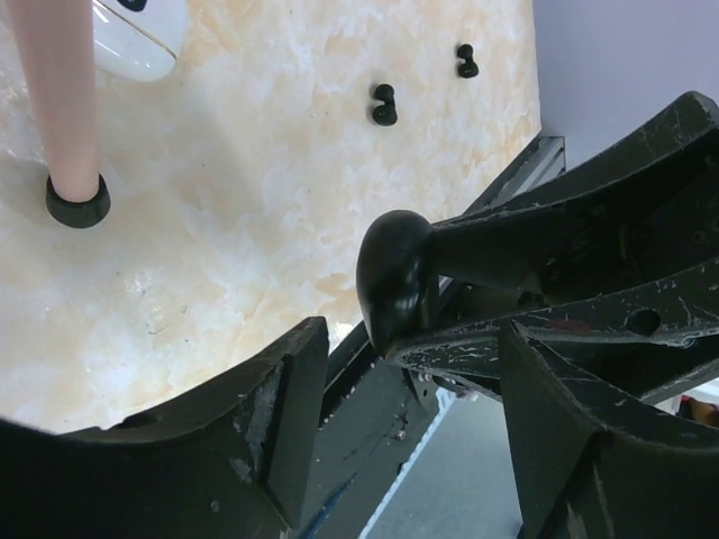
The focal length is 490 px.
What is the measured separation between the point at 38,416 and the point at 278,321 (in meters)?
0.122

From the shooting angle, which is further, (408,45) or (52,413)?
(408,45)

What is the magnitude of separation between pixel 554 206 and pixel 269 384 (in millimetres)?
122

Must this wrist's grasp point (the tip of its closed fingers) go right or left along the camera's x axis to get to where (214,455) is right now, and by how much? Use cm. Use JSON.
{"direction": "left", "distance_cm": 3.5}

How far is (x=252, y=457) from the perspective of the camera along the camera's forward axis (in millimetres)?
83

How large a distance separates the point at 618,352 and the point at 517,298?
61mm

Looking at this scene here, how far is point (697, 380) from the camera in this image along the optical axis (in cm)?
13.9

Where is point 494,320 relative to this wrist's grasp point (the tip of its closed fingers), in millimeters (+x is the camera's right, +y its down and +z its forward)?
(27, -3, 1)

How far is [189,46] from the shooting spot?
225 mm

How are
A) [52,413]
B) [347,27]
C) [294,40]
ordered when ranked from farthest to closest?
[347,27], [294,40], [52,413]

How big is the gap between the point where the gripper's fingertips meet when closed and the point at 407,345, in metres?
0.010

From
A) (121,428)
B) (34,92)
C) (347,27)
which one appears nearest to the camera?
(121,428)

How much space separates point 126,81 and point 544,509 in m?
0.214

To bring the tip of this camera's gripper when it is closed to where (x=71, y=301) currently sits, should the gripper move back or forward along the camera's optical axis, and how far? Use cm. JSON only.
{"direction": "forward", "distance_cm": 5.6}

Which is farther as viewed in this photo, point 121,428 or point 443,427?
point 443,427

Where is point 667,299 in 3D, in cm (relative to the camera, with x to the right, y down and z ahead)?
(8.7, 0.8, 12.8)

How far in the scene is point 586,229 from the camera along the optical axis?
0.176m

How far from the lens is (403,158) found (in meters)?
0.363

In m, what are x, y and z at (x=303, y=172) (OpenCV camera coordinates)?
(-0.032, -0.057, 0.288)

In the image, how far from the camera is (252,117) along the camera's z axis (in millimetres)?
255

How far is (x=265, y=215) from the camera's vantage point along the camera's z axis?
0.891ft

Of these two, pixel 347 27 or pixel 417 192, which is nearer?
pixel 347 27

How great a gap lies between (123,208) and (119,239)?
13 mm

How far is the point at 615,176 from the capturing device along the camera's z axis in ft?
0.521

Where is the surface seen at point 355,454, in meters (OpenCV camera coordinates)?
(-0.002, 0.139, 0.366)

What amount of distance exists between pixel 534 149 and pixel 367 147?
0.330 metres

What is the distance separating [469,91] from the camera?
0.421m
